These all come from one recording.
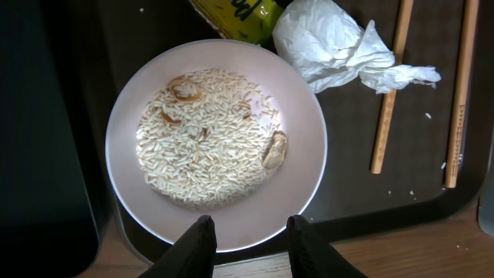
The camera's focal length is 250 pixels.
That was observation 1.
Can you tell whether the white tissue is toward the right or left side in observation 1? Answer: right
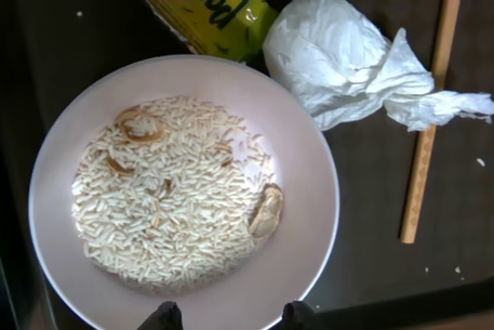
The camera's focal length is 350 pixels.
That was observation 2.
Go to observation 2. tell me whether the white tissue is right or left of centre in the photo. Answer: right
